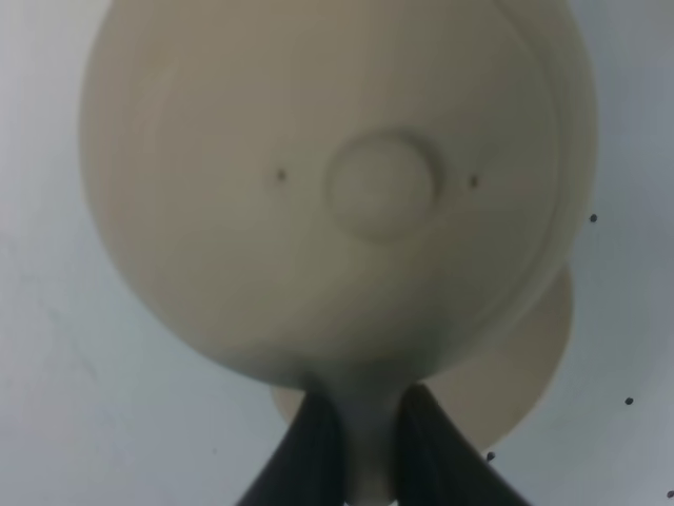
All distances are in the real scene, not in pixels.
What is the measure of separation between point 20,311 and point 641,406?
233 millimetres

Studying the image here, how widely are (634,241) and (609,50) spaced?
0.07 m

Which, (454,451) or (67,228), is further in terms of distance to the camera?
(67,228)

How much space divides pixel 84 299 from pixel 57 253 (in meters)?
0.02

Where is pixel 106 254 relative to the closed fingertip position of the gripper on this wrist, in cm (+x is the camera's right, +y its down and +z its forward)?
(-7.2, -3.1, 6.8)

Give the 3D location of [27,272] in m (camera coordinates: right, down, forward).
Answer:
(-0.092, 0.004, 0.191)

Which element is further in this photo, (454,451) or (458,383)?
(458,383)

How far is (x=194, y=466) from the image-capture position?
0.22 m

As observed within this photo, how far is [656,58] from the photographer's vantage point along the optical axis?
219mm

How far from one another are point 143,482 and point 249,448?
0.120ft

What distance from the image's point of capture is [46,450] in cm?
20.7

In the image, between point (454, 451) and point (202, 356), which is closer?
point (454, 451)

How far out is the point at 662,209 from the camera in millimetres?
236

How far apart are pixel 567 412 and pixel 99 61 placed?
0.21 m

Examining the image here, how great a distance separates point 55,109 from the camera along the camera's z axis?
181 mm

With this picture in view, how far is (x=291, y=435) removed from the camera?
3.86 inches

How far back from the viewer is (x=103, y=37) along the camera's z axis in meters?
0.17

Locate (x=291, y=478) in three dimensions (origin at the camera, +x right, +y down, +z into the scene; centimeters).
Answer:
(-0.6, 3.0, 8.6)

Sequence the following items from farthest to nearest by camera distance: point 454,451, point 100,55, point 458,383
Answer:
point 458,383 → point 100,55 → point 454,451

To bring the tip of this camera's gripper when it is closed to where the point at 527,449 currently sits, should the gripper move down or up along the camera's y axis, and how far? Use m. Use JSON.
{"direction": "down", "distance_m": 0.045}

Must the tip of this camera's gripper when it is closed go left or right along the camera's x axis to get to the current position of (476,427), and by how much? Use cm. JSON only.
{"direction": "right", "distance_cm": 5.0}

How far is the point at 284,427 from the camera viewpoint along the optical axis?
22.4 cm

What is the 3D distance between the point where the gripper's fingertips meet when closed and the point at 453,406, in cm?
12.8

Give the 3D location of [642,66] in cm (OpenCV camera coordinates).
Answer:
(10.5, -6.5, 21.9)

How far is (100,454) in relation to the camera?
21.1 cm

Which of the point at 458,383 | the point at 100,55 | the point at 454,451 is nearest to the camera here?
the point at 454,451
